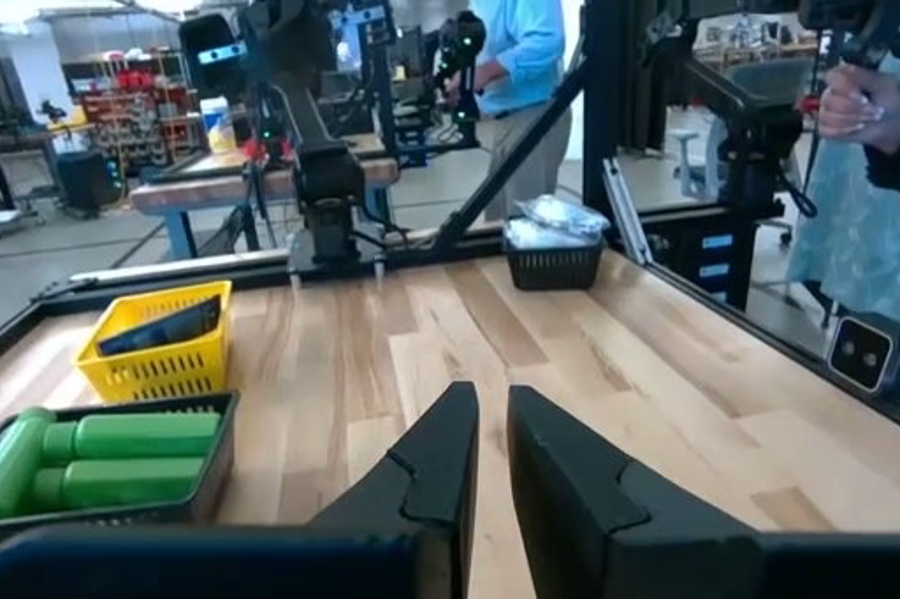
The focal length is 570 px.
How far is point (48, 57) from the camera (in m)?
4.151
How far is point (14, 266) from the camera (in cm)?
396.0
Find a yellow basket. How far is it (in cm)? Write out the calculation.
Location: (176, 369)
Opposite edges: (80, 353), (227, 335)
Size in the image = √((227 − 80)² + (353 − 335)²) = 148 px
True size ≈ 12.3 cm
Depth = focal length × true size / size in the image = 570 × 12.3 / 148 = 47.4 cm
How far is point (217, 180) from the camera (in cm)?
178.9
